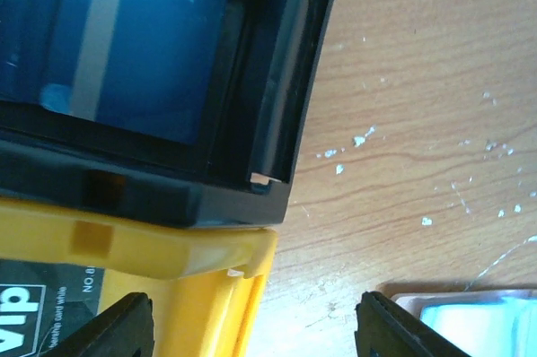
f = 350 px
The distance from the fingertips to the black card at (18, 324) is 3.4 inches.
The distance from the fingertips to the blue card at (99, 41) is 4.2 inches.
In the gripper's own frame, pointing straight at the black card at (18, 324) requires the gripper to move down.
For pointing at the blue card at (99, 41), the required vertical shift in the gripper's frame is up.
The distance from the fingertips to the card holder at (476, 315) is 5.9 inches.
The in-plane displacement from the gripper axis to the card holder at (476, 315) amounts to 4.6 inches right and 2.6 inches down.
